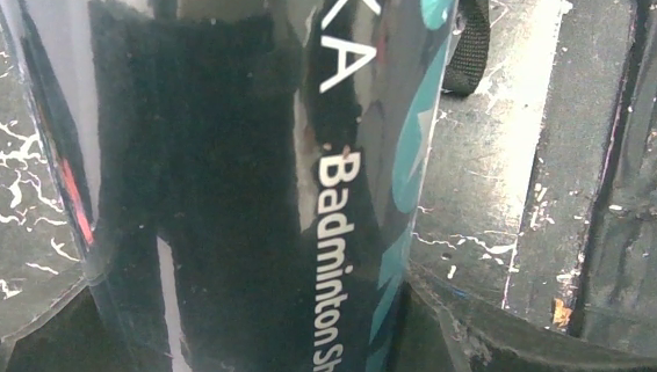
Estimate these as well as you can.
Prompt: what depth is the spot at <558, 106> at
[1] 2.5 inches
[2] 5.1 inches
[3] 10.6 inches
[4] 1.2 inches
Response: [3] 10.6 inches

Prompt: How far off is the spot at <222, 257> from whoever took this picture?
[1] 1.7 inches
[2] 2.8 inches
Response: [2] 2.8 inches

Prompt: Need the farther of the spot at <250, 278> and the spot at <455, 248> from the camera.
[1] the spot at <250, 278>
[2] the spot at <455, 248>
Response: [2] the spot at <455, 248>

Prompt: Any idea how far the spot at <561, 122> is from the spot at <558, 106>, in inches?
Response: 0.3 inches

